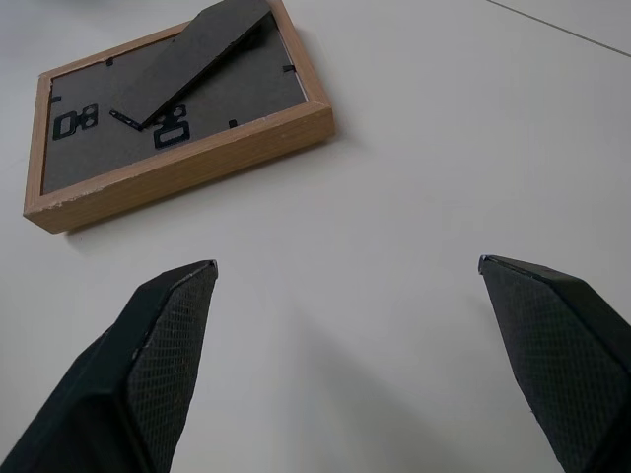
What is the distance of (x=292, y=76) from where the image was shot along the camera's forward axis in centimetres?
20.0

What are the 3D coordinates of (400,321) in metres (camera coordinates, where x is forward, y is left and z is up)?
(0.148, -0.034, -0.033)

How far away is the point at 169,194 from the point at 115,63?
10.5 cm

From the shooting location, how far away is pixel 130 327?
0.065m

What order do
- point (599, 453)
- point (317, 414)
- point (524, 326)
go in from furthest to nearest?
point (317, 414)
point (524, 326)
point (599, 453)

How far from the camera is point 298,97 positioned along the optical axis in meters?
0.192

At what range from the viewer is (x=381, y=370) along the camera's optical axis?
141 millimetres

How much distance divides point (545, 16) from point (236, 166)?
19.4 centimetres

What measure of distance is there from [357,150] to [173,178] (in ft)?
0.303

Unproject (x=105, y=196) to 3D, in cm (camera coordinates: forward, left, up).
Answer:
(18.8, 9.9, 1.9)

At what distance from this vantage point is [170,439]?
0.228 feet

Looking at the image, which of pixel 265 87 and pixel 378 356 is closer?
pixel 378 356

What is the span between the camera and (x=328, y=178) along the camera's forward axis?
0.621 feet

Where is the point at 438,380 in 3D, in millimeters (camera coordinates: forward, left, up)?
(136, -45, -51)

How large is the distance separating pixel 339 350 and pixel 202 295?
0.241ft

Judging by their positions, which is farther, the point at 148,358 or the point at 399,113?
the point at 399,113

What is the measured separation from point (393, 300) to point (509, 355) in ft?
0.212

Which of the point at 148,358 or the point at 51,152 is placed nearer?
the point at 148,358

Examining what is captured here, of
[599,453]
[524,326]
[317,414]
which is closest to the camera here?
[599,453]

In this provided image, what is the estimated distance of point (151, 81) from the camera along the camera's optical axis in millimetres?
215

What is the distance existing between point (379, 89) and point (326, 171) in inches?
2.34

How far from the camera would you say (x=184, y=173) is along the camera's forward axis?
19.0cm

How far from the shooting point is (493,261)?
0.095m
